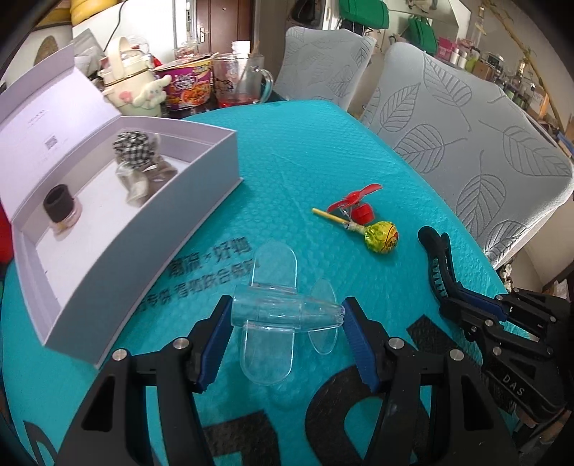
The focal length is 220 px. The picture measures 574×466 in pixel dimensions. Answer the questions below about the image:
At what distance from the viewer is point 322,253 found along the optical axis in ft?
0.561

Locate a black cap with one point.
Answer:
(57, 206)

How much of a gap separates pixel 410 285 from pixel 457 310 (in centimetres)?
4.7

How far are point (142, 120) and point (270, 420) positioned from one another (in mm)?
328

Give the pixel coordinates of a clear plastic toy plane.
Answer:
(276, 312)

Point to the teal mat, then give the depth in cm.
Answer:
[305, 151], 24.6 cm

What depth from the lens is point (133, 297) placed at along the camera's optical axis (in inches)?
4.99

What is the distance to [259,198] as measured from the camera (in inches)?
7.93

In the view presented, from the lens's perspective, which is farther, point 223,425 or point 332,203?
point 332,203

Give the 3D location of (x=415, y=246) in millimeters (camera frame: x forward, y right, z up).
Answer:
(181, 122, -3)

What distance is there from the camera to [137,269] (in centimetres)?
12.5

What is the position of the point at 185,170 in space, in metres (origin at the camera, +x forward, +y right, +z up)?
(0.136, -0.070, 0.050)

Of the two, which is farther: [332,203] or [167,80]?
[167,80]

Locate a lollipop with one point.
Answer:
(382, 237)

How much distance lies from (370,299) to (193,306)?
127mm

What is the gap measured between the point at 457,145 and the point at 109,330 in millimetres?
509

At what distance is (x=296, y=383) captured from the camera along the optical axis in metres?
0.115

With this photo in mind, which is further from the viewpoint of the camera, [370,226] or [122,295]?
[370,226]

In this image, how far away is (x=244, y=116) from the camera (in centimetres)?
28.3

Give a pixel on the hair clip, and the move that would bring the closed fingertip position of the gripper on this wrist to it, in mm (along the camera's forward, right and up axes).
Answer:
(436, 265), offset (28, 131, 15)

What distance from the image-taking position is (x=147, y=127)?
20.8 centimetres

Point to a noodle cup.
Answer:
(190, 86)

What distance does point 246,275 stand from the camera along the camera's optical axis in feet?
0.512
